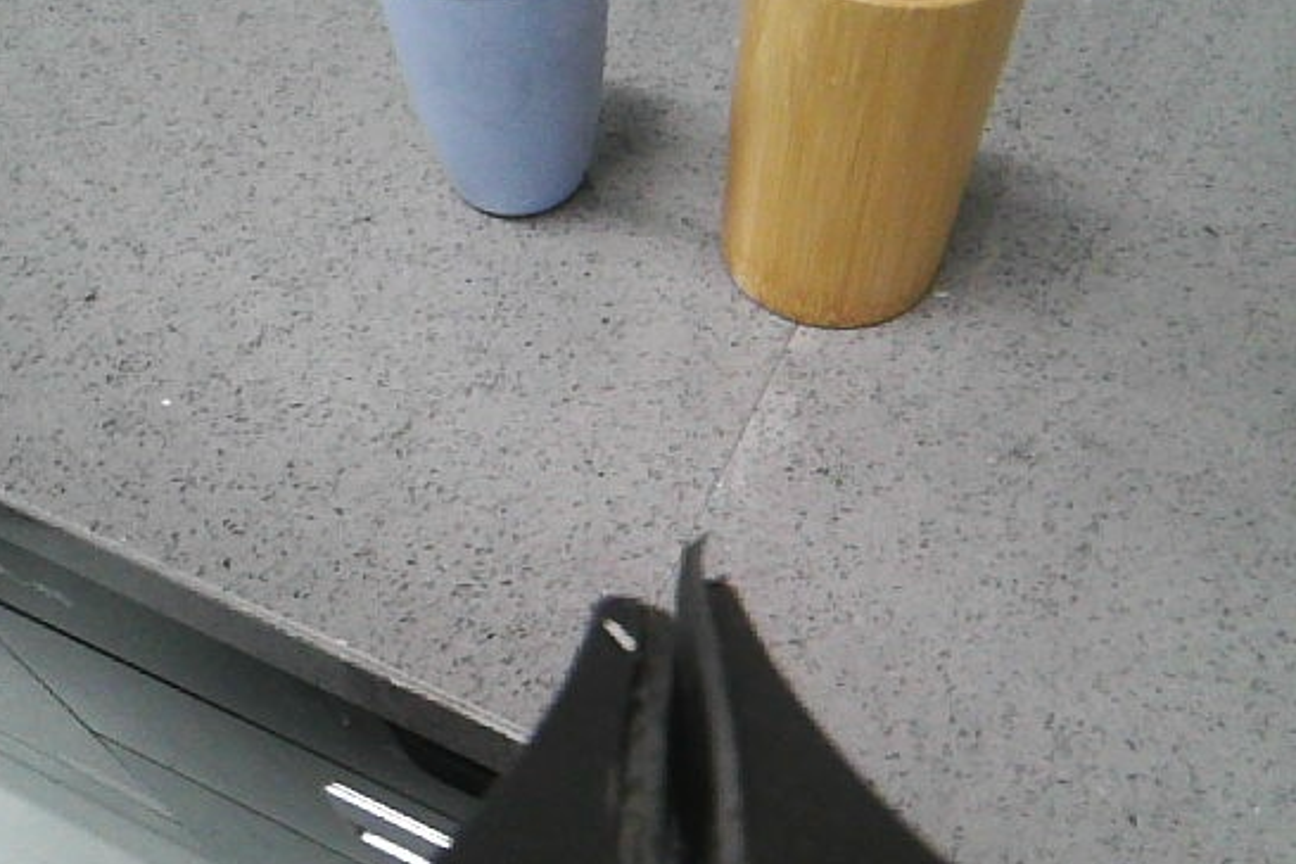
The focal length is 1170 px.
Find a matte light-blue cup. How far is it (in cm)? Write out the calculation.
Location: (499, 58)
Edge pixels: (401, 64), (607, 6)
Span in the image = √((607 − 401)² + (64 − 6)²) = 214 px
True span ≈ 7.1 cm
Distance = focal length × true span / span in the image = 1170 × 7.1 / 214 = 38.8 cm
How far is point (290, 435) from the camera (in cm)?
37.9
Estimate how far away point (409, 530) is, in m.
0.36
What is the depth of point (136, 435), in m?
0.38
